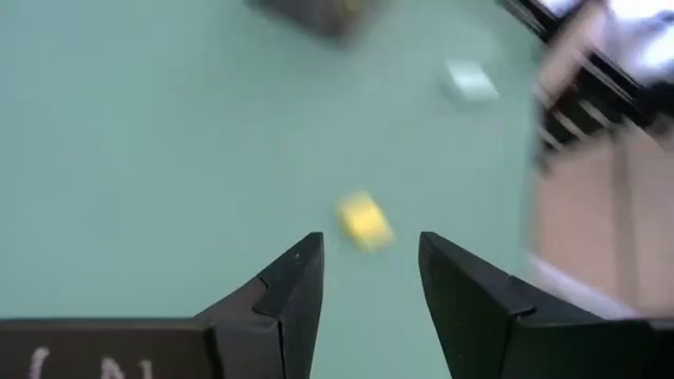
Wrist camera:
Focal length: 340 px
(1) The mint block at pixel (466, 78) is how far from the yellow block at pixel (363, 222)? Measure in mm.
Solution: About 247 millimeters.
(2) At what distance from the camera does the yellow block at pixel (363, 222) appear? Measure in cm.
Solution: About 27.0 centimeters.
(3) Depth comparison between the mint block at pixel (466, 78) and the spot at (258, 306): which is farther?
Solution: The mint block at pixel (466, 78).
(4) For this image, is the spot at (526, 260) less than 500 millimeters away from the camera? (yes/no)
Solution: Yes.
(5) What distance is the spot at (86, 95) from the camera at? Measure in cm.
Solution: About 23.0 centimeters.
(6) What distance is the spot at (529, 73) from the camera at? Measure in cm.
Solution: About 46.5 centimeters.
